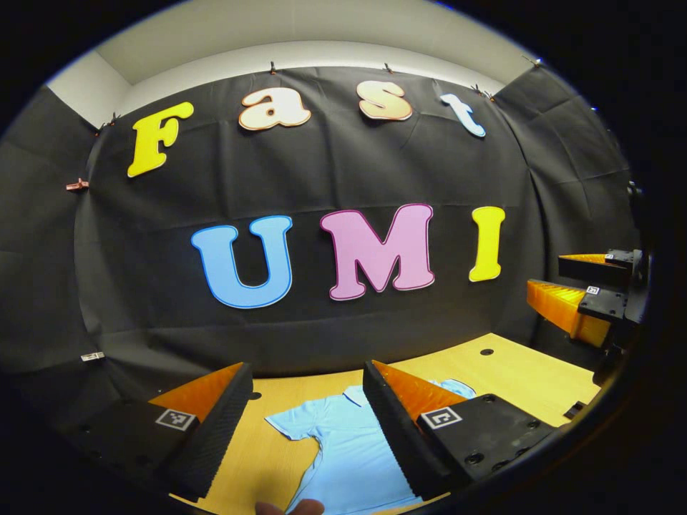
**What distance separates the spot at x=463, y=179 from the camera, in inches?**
Depth: 28.4 inches.

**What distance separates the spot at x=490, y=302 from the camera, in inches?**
Depth: 31.6 inches.

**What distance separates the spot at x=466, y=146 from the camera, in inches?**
Depth: 28.7 inches.

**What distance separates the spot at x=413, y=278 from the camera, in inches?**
Depth: 28.5 inches.

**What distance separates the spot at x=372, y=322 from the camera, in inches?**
Depth: 28.7 inches.

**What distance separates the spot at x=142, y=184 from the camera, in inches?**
Depth: 20.7 inches.

